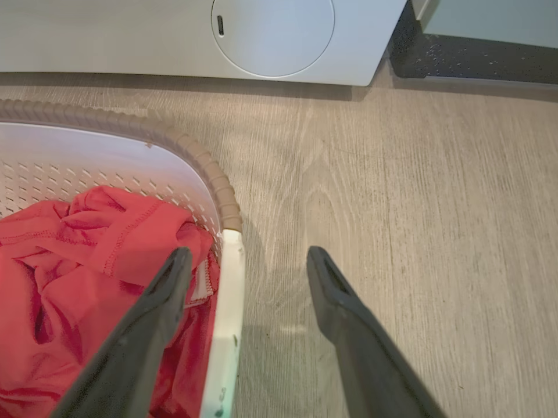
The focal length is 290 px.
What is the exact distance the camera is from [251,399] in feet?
0.795

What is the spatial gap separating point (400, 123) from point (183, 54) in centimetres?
25.9

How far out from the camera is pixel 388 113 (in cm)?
36.0

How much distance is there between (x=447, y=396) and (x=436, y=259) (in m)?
0.119

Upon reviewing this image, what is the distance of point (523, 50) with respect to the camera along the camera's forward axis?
29.7cm

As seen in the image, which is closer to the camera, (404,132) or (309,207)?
(309,207)

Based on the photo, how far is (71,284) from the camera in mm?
186

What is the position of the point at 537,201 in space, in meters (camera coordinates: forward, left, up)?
(0.329, -0.275, 0.008)

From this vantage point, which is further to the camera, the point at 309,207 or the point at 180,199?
the point at 309,207

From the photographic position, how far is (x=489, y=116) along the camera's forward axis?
0.368m

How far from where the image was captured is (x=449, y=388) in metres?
0.257

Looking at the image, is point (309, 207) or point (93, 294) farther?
point (309, 207)

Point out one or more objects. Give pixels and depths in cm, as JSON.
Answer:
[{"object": "white appliance", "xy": [106, 35], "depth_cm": 26.0}]

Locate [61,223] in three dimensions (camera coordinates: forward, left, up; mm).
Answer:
(202, 168, -12)

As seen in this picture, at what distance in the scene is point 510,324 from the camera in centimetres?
27.9

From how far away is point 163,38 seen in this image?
266 mm

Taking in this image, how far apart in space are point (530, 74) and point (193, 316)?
432mm

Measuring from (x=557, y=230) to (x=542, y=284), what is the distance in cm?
6.5
